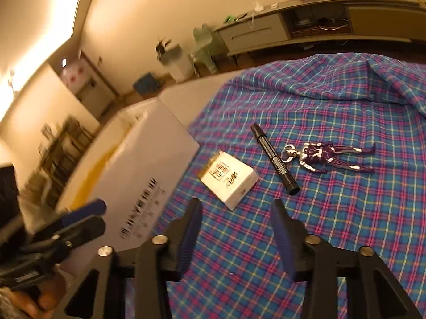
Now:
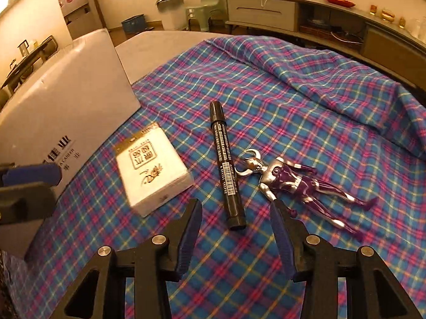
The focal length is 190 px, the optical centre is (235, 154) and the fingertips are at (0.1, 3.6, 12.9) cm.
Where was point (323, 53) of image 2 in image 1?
[314, 58]
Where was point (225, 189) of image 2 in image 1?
[279, 172]
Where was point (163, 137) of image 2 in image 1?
[229, 156]
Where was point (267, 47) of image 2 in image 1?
[273, 72]
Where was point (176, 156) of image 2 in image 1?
[243, 163]
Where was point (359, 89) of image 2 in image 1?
[344, 76]
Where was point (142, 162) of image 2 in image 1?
[222, 175]
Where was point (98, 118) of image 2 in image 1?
[172, 161]
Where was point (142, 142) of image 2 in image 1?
[216, 164]
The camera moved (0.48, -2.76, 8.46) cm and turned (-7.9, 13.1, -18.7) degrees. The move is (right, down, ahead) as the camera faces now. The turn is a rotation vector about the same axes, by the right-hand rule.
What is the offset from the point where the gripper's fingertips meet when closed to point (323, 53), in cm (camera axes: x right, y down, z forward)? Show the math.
Match in image 1: (314, 58)
Lens distortion: too large to triangulate
Estimated depth ≈ 24.8 cm
Right of the camera ≈ 14.0 cm
Down from the camera ≈ -16.2 cm
Offset = (right, down, depth) − fingertips = (14.0, -16.2, 24.8) − (0.1, 3.6, 12.9) = (13.9, -19.8, 11.9) cm
If I closed now, would that point be between the fingertips? no
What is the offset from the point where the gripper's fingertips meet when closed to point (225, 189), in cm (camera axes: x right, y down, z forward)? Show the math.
Match in image 1: (279, 172)
Lens distortion: small
With the camera's turn undone = (279, 172) rotated by (7.9, -13.1, 18.7) degrees = (232, 152)
Parallax in y = 152 − 189 = -37 px
Pixels from centre = 152 − 154 = -2 px
Depth = (focal length × move down − pixels from centre × move ahead) ÷ parallax = (190 × (-2.76) − (-2) × 8.46) ÷ (-37) = (-524.4 − (-16.92)) ÷ (-37) = -507.48 ÷ (-37) = 13.7 cm
Right of the camera = (x − centre x) × depth ÷ focal length = (225 − 235) × 13.7 ÷ 190 = -0.7 cm
Down from the camera = (y − centre y) × depth ÷ focal length = (189 − 154) × 13.7 ÷ 190 = 2.5 cm
Offset = (right, down, depth) − fingertips = (-0.7, 2.5, 13.7) − (0.1, 3.6, 12.9) = (-0.8, -1.1, 0.8) cm
If I closed now, would that point be between the fingertips? maybe
